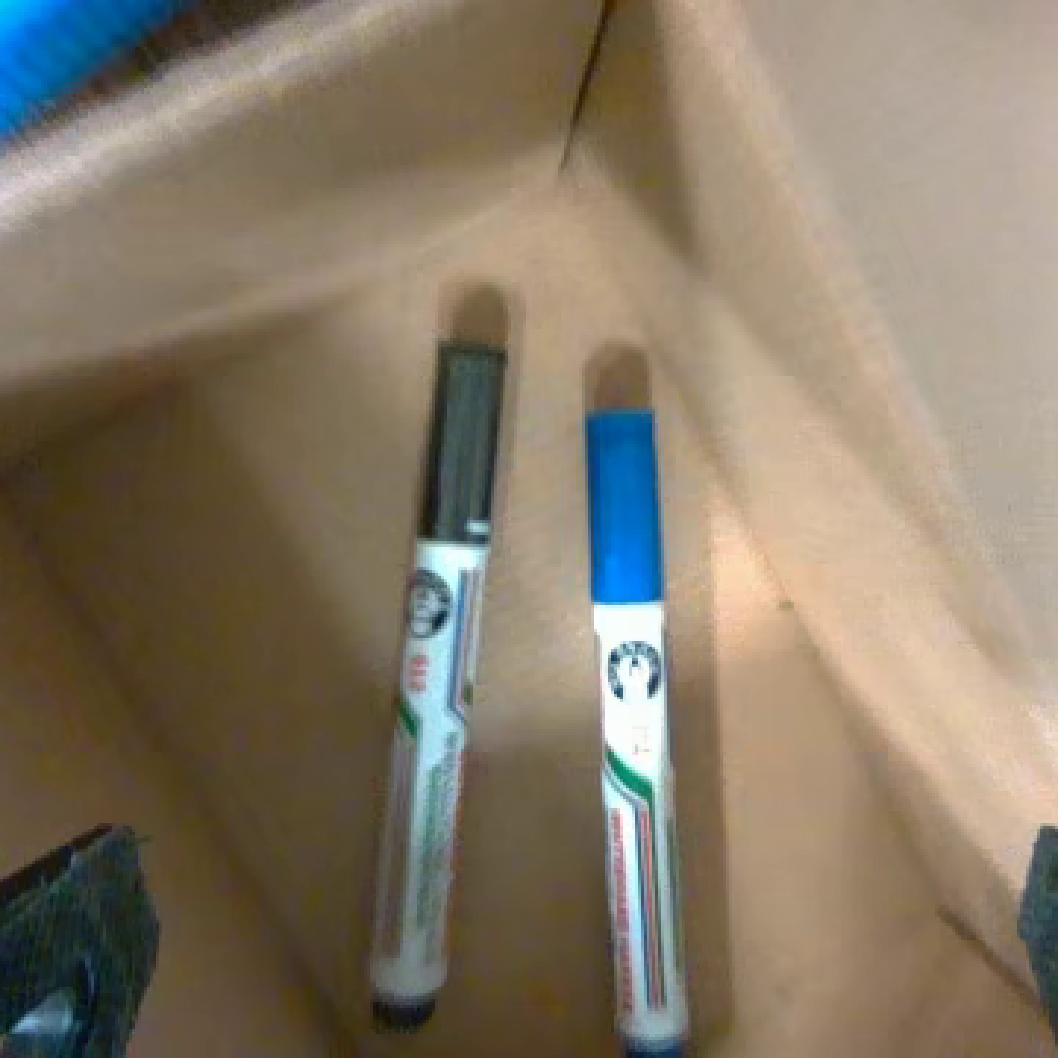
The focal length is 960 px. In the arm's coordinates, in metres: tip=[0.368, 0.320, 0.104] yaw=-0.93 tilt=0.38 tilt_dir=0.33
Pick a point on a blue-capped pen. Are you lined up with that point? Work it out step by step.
Blue-capped pen: at (636, 739)
Where the gripper would land: (536, 656)
Offset right in the picture ≈ 0.019 m
Offset up in the picture ≈ -0.016 m
Picture right, in the arm's axes = (cos(yaw), sin(yaw)) = (cos(-0.93), sin(-0.93)) = (0.598, -0.802)
Picture up, in the arm's axes = (-sin(yaw), cos(yaw)) = (0.802, 0.598)
Move = offset right · picture right + offset up · picture up = 0.019 · (0.598, -0.802) + (-0.016) · (0.802, 0.598) = (-0.001, -0.025) m
Goal = tip + move = (0.368, 0.320) + (-0.001, -0.025) = (0.367, 0.295) m
Distance to move = √((-0.001)² + (-0.025)²) = 0.025 m
Lined up (within 0.02 m)? 0.025 ≥ 0.02, so no
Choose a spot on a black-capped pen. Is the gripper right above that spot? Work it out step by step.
Black-capped pen: at (436, 692)
Where the gripper would land: (536, 656)
Offset right in the picture ≈ -0.021 m
Offset up in the picture ≈ -0.006 m
Picture right, in the arm's axes = (cos(yaw), sin(yaw)) = (cos(-0.93), sin(-0.93)) = (0.598, -0.802)
Picture up, in the arm's axes = (-sin(yaw), cos(yaw)) = (0.802, 0.598)
Move = offset right · picture right + offset up · picture up = -0.021 · (0.598, -0.802) + (-0.006) · (0.802, 0.598) = (-0.017, 0.013) m
Goal = tip + move = (0.368, 0.320) + (-0.017, 0.013) = (0.351, 0.333) m
Distance to move = √((-0.017)² + 0.013²) = 0.021 m
Lined up (within 0.02 m)? 0.021 ≥ 0.02, so no
